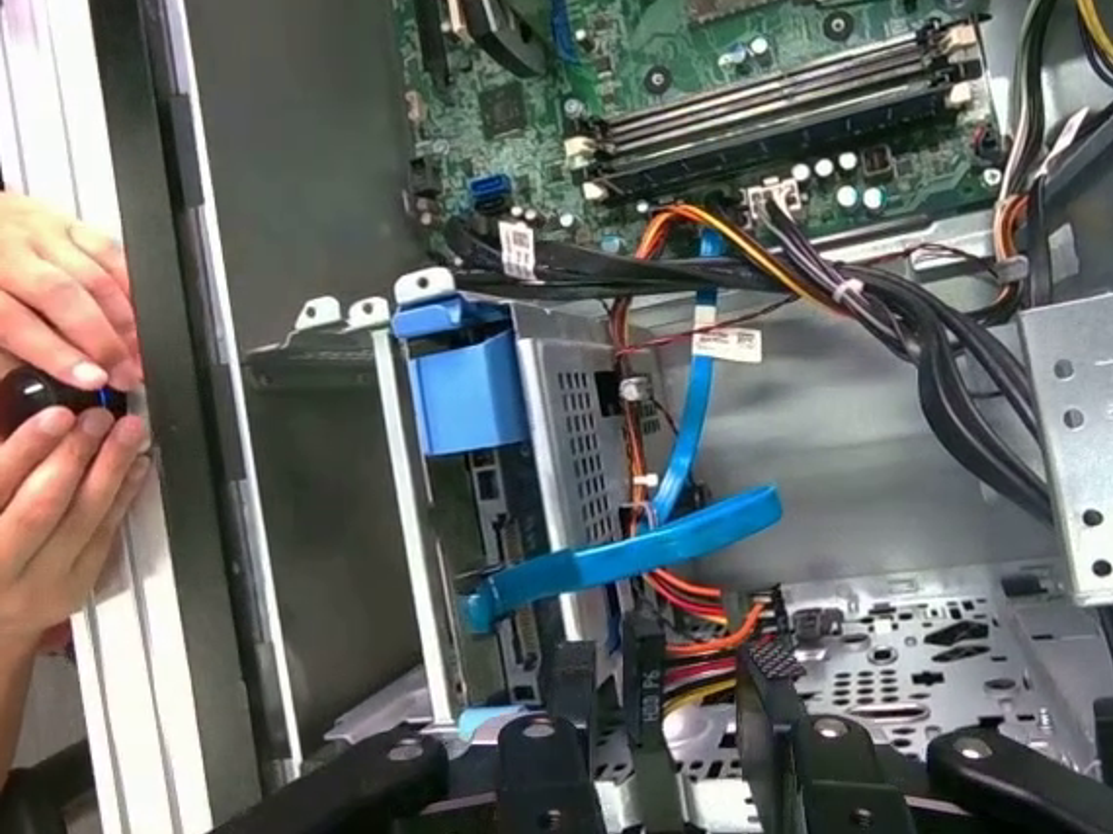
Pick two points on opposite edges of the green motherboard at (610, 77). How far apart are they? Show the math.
Actual size ≈ 24.9 cm
Edges: (405, 77), (981, 77)
Size in pixels = 981 - 405 = 576 px
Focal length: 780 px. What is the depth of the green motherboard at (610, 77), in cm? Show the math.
Distance from the camera = focal length · actual size / size in pixels = 780 · 24.9 / 576 = 33.7 cm
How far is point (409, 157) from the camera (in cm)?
35.9
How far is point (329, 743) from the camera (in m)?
0.214
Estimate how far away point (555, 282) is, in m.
0.278
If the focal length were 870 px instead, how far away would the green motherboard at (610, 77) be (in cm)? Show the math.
Distance from the camera = focal length · actual size / size in pixels = 870 · 24.9 / 576 = 37.6 cm
